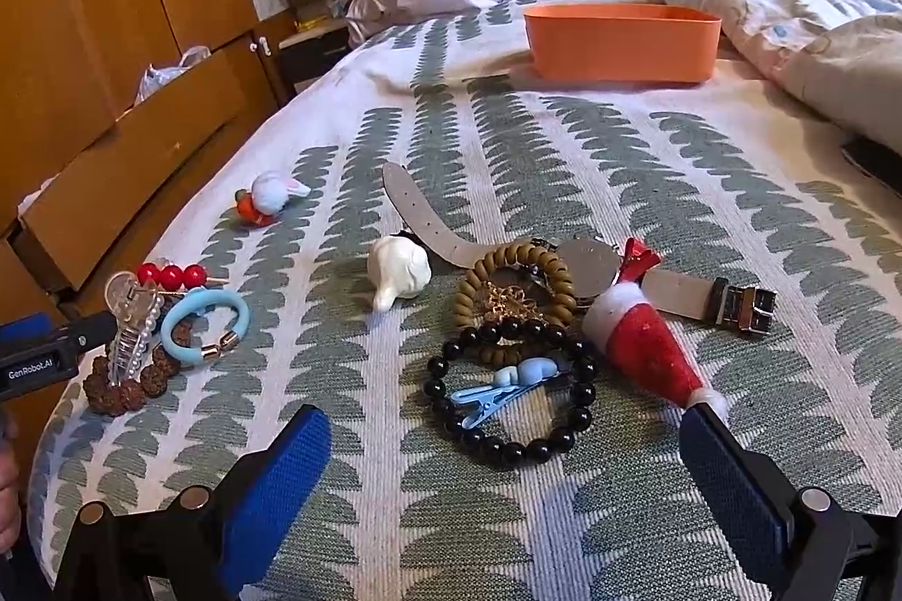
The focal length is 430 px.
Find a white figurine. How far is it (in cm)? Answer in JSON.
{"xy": [398, 269], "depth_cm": 20.6}
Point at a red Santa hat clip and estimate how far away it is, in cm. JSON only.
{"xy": [641, 339], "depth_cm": 15.2}
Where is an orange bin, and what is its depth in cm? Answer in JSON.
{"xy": [620, 43], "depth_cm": 33.9}
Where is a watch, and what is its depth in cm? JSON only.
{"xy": [596, 262], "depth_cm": 19.6}
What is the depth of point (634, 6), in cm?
42.2
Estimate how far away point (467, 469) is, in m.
0.154
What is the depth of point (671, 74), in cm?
36.0
